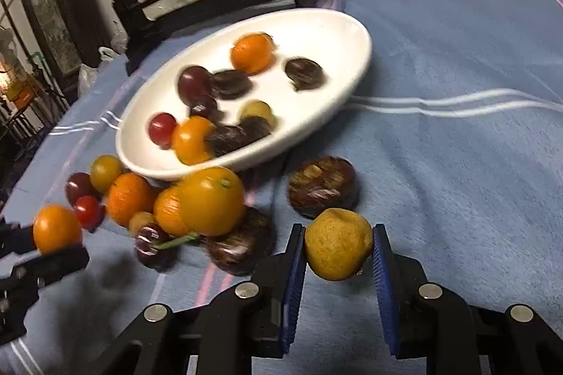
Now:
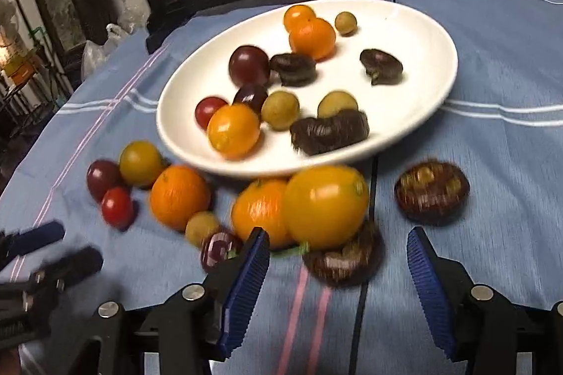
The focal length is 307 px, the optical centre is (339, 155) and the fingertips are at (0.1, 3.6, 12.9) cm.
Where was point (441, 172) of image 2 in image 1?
[330, 168]
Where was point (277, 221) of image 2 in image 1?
[179, 216]
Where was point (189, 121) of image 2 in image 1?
[143, 136]
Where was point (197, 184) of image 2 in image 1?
[140, 188]
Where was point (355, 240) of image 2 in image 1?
[237, 230]
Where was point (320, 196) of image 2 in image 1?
[197, 192]
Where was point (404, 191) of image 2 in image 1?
[292, 187]
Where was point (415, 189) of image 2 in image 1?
[301, 184]
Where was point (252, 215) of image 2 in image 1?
[166, 210]
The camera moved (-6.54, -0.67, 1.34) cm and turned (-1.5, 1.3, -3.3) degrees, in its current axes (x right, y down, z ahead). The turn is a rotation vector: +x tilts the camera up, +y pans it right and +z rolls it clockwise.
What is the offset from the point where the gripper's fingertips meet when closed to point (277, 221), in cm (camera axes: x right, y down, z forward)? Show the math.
In image 1: (179, 216)
Lens distortion: too large to triangulate
Depth by eye ≈ 14.3 cm
Right of the camera ≈ -3.0 cm
Down from the camera ≈ 3.2 cm
Offset = (right, down, depth) − fingertips = (-3.0, 3.2, 14.3) − (0.1, 3.6, 12.9) = (-3.1, -0.4, 1.4) cm
Is that point where the fingertips would close? maybe
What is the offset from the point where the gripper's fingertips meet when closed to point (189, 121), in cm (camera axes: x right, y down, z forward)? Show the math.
In image 1: (143, 136)
Lens distortion: too large to triangulate
Depth by eye ≈ 23.2 cm
Right of the camera ≈ -12.4 cm
Down from the camera ≈ -2.8 cm
Offset = (right, down, depth) − fingertips = (-12.4, -2.8, 23.2) − (0.1, 3.6, 12.9) = (-12.5, -6.4, 10.3) cm
Is that point where the fingertips would close? no
